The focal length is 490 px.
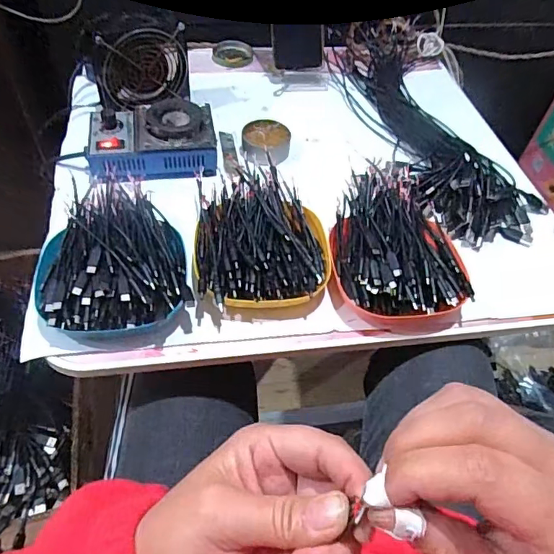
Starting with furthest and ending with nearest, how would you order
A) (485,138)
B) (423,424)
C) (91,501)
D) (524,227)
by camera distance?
(485,138) > (524,227) > (91,501) > (423,424)

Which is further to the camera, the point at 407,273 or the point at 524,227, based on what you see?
the point at 524,227

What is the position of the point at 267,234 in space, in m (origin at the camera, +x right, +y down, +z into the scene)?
(-0.009, -0.043, 0.501)

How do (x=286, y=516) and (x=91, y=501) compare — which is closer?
(x=286, y=516)

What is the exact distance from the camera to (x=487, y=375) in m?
0.516

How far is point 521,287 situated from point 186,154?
412mm

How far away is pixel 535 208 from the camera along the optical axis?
0.606 m

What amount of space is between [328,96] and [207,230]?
14.06 inches

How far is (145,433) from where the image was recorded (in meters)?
0.491

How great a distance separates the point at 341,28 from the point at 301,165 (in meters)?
0.321

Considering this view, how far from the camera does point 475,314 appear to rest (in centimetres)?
52.2

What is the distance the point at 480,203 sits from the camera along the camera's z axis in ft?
1.883

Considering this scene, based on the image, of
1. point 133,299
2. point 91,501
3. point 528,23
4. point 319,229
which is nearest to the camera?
point 91,501

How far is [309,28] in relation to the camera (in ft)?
2.433

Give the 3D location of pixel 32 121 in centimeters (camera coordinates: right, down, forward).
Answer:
(-44.8, -28.6, 90.7)

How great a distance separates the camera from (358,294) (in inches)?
18.64

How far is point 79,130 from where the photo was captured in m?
0.659

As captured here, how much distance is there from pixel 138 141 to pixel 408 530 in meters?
0.524

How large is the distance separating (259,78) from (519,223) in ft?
1.448

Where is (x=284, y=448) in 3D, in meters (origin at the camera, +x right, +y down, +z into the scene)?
(0.004, 0.079, 0.228)

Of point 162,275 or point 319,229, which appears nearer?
point 162,275

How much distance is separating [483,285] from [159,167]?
1.288 feet

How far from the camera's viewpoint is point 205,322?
1.576 ft
